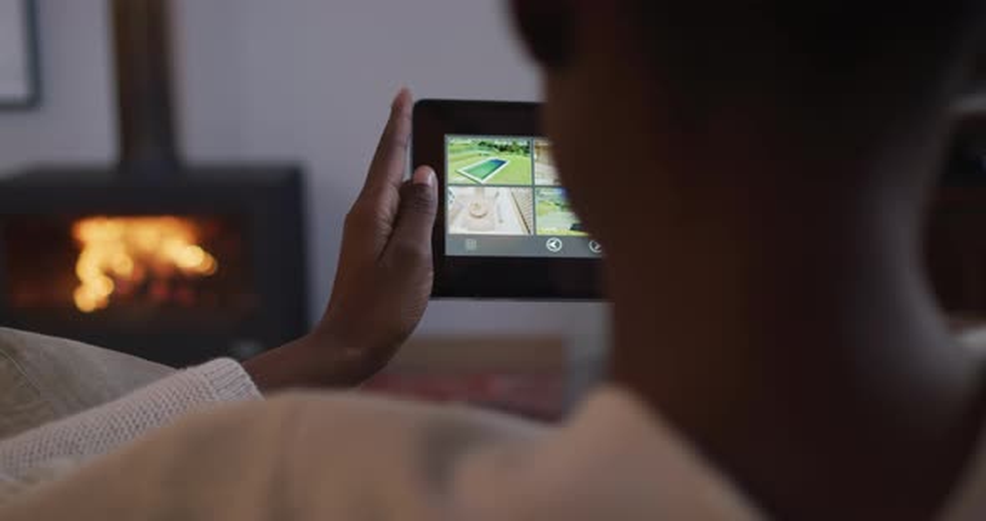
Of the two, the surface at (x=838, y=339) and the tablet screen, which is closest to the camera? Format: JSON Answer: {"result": "surface at (x=838, y=339)"}
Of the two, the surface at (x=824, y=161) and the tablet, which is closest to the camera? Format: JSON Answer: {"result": "surface at (x=824, y=161)"}
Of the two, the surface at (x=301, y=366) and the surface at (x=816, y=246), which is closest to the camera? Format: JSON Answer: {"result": "surface at (x=816, y=246)"}
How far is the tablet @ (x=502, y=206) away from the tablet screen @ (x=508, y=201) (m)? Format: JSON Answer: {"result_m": 0.006}
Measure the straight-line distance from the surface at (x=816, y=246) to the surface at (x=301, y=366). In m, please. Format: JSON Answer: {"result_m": 0.559}
